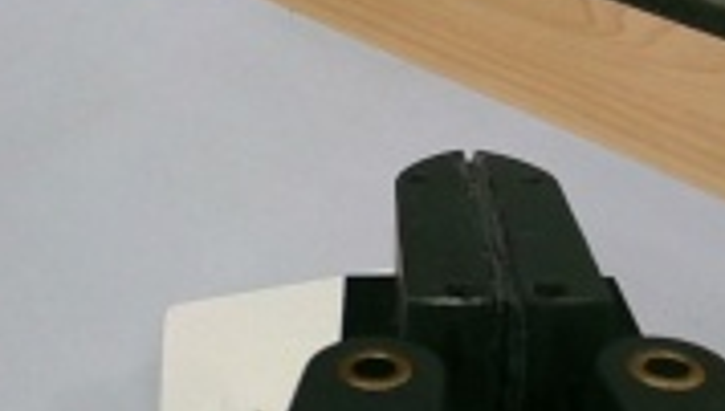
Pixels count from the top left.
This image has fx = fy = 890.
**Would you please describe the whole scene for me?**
A black gripper with its two jaws close together reaches up from the bottom of the view over a plain, light grey surface. A pale, flat item shows partly behind it on the left. Light brown wood grain crosses the upper right, with something dark at the very corner.

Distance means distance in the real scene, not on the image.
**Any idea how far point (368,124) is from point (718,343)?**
~127 millimetres

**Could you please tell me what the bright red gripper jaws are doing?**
The jaws are actually black, and they're close together.

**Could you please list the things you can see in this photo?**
I can see a black gripper, a pale flat item partly behind it, a light grey surface, a piece with wood grain, and a dark edge in the top right corner.

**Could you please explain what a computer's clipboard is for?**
It temporarily holds text, images or files you copy or cut so that you can paste them elsewhere.

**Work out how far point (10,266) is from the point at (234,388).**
~102 millimetres

